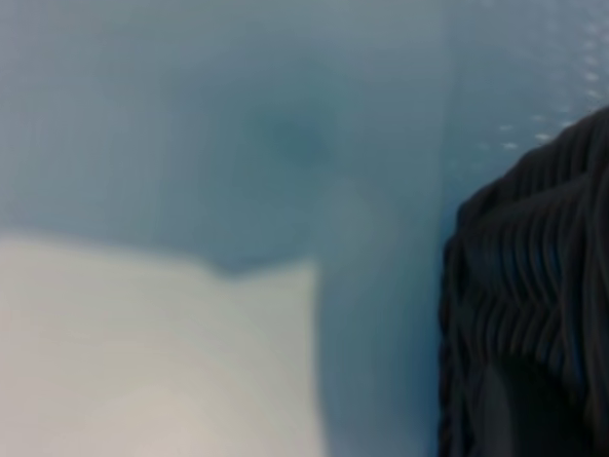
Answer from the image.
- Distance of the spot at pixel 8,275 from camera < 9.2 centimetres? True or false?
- False.
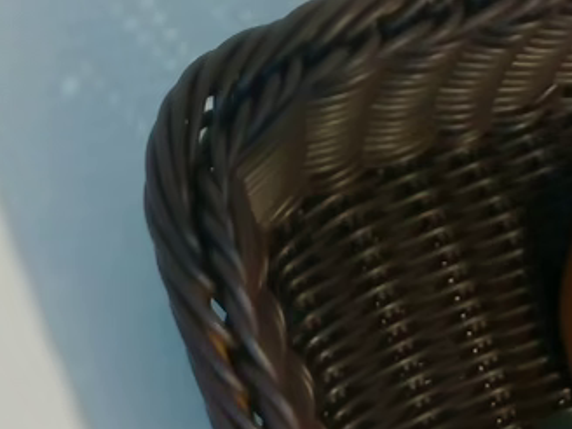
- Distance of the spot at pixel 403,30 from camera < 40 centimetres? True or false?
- True.
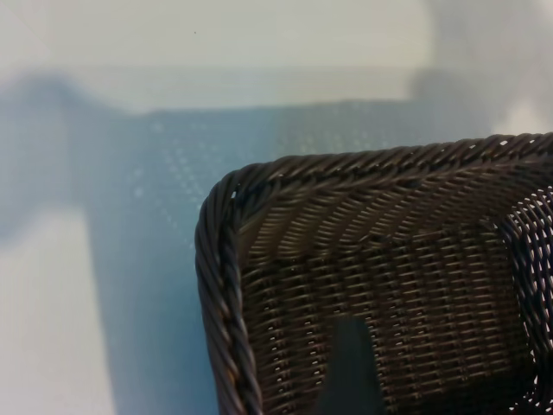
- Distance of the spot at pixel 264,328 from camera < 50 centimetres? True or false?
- True.
